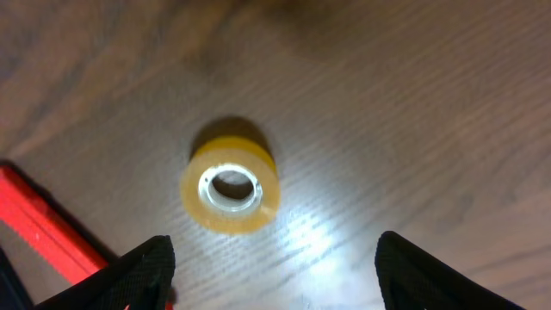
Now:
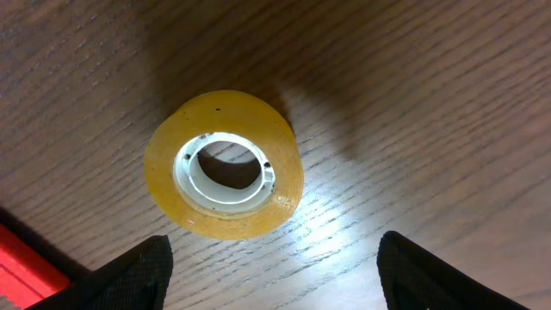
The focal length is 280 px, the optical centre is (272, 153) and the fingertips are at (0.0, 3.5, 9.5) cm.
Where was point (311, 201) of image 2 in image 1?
[288, 209]
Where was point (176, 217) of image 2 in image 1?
[198, 220]
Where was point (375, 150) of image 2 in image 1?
[328, 174]
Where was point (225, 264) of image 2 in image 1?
[229, 256]
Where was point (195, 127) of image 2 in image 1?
[212, 162]
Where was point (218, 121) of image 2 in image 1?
[227, 158]
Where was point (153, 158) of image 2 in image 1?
[186, 182]
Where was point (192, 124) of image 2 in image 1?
[210, 160]
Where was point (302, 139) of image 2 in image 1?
[280, 167]
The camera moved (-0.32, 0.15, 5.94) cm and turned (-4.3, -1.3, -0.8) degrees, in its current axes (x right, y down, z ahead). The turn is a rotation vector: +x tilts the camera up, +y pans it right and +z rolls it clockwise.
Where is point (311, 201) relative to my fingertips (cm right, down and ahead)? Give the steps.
In image 1: (288, 209)
Lens distortion: small
Corrected for the turn = (288, 209) rotated by (4.3, 1.3, 0.8) degrees = (294, 188)
Shift in x = 294 − 311 = -17 px
Pixels from centre = 294 − 272 = 22 px
Depth = (focal length × move right − pixels from centre × move ahead) ÷ shift = (280 × (-0.32) − 22 × 5.94) ÷ (-17) = (-89.6 − 130.68) ÷ (-17) = -220.28 ÷ (-17) = 13.0 cm
Right of the camera = (x − centre x) × depth ÷ focal length = (311 − 272) × 13.0 ÷ 280 = 1.8 cm
Down from the camera = (y − centre y) × depth ÷ focal length = (201 − 153) × 13.0 ÷ 280 = 2.2 cm
Offset = (right, down, depth) − fingertips = (1.8, 2.2, 13.0) − (0.0, 3.5, 9.5) = (1.8, -1.3, 3.5) cm
Between the fingers? no
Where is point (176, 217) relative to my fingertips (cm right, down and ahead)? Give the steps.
In image 1: (198, 220)
Lens distortion: small
Corrected for the turn = (198, 220) rotated by (4.3, 1.3, 0.8) degrees = (205, 197)
Shift in x = 205 − 176 = 29 px
Pixels from centre = 205 − 272 = -67 px
Depth = (focal length × move right − pixels from centre × move ahead) ÷ shift = (280 × (-0.32) − (-67) × 5.94) ÷ 29 = (-89.6 − (-397.98)) ÷ 29 = 308.38 ÷ 29 = 10.6 cm
Right of the camera = (x − centre x) × depth ÷ focal length = (176 − 272) × 10.6 ÷ 280 = -3.6 cm
Down from the camera = (y − centre y) × depth ÷ focal length = (217 − 153) × 10.6 ÷ 280 = 2.4 cm
Offset = (right, down, depth) − fingertips = (-3.6, 2.4, 10.6) − (0.0, 3.5, 9.5) = (-3.6, -1.1, 1.1) cm
Between the fingers? maybe
